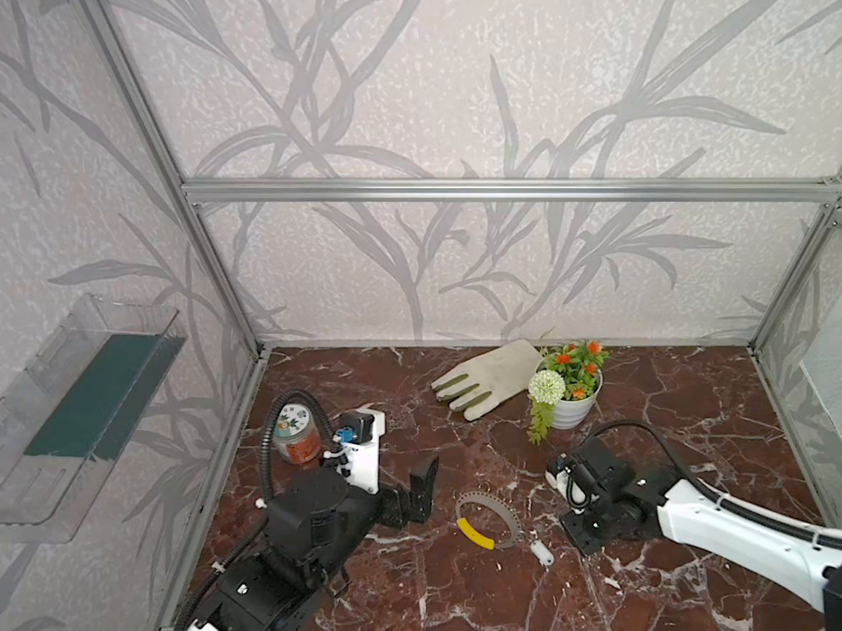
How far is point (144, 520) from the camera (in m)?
0.89
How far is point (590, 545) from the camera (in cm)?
76.7
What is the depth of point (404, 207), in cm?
102.0
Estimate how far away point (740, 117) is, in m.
0.90
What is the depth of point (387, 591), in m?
0.88
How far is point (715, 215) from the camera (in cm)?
104.7
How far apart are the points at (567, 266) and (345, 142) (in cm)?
49.6
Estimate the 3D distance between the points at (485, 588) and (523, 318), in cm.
62.6
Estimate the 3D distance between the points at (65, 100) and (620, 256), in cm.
95.4
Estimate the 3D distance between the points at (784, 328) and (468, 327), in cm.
71.6
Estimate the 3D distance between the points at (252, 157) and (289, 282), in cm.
27.2
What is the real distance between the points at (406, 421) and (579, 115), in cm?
65.2
